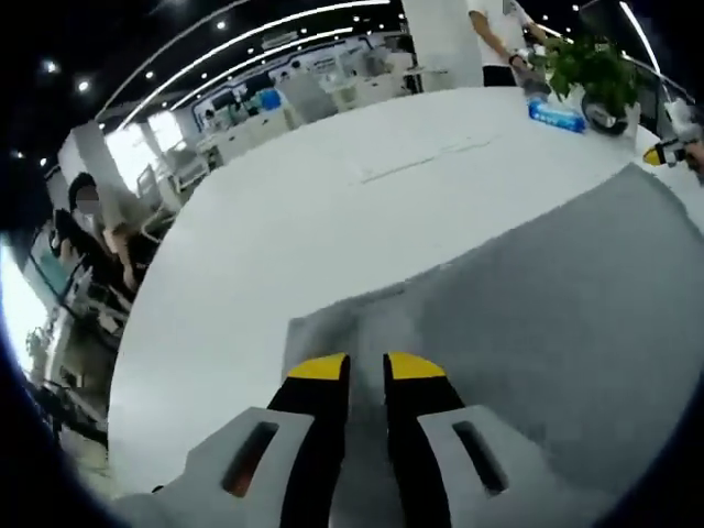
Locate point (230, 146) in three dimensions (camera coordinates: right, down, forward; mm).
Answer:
(-1351, -1141, 1960)

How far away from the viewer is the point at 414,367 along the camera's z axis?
9.2 cm

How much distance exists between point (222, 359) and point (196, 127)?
20.919ft

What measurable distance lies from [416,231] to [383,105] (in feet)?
2.425

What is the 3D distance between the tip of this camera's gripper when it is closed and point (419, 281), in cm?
8.2

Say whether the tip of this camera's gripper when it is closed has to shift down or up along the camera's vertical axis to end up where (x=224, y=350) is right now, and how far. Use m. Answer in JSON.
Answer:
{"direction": "down", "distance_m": 0.036}

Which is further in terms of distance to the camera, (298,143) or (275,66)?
(275,66)

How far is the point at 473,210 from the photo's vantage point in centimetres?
22.5

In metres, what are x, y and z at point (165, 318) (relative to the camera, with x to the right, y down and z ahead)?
(-0.263, 0.083, 0.224)

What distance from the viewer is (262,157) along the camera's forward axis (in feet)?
1.941

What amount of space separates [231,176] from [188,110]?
19.610ft

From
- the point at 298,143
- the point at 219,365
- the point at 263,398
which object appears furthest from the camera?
the point at 298,143

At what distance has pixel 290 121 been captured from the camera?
6.559 feet

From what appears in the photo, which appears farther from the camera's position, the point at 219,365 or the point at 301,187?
the point at 301,187

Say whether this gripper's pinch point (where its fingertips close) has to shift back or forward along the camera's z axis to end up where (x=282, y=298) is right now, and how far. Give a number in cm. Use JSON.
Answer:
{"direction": "forward", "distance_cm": 8.1}

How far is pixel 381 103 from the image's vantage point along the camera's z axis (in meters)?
0.754

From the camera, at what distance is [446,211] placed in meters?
0.234

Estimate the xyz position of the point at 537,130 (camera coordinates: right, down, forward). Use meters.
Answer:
(0.407, -0.291, 0.361)

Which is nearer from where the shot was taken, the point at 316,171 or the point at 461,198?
the point at 461,198

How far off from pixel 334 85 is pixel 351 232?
2.909m

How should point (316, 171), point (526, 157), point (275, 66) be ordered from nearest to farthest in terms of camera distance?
1. point (526, 157)
2. point (316, 171)
3. point (275, 66)

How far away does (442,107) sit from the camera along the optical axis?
56.8 cm

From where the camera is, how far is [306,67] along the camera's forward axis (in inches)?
150.25

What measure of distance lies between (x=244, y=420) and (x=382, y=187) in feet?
0.947

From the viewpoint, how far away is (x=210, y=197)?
0.494 meters

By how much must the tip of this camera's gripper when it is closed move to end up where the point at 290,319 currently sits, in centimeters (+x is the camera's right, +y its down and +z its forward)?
(-5.6, 0.3, 6.3)

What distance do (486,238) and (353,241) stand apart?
131mm
